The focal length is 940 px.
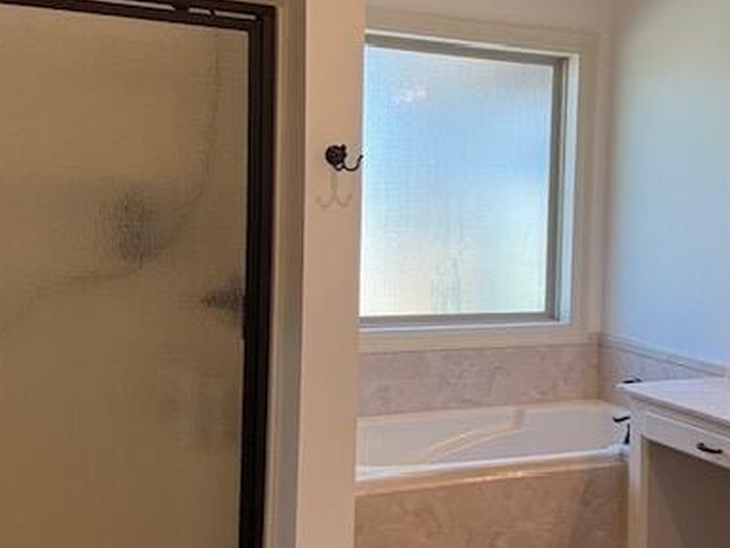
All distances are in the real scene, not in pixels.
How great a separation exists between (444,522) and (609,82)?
203 centimetres

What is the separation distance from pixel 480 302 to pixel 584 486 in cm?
108

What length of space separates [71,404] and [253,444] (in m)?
0.48

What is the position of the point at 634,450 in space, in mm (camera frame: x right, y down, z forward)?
(879, 577, 3006)

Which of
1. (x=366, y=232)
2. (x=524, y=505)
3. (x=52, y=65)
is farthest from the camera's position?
(x=366, y=232)

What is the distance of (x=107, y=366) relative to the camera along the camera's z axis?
8.22 ft

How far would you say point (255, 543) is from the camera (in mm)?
2652

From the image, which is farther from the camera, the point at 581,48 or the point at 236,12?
the point at 581,48

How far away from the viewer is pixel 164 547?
2.60 metres

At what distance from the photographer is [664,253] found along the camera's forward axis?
11.7 feet

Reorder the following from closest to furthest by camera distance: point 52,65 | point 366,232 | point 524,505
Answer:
point 52,65
point 524,505
point 366,232

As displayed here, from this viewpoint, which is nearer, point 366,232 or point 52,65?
point 52,65

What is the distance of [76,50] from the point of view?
2.41 m

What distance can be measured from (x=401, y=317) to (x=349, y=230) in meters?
1.33

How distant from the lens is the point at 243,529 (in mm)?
2650

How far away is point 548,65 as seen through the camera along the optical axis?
12.8 ft

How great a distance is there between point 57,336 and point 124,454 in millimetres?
354

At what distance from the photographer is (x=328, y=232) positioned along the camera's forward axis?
7.97 feet

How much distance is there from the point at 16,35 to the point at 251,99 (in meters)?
0.58

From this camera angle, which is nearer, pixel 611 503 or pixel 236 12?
pixel 236 12

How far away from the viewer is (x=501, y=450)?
12.1ft

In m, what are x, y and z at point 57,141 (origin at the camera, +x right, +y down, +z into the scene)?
(-0.76, -0.33, 2.41)

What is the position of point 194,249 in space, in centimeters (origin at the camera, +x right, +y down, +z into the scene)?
(-45, -7, 256)
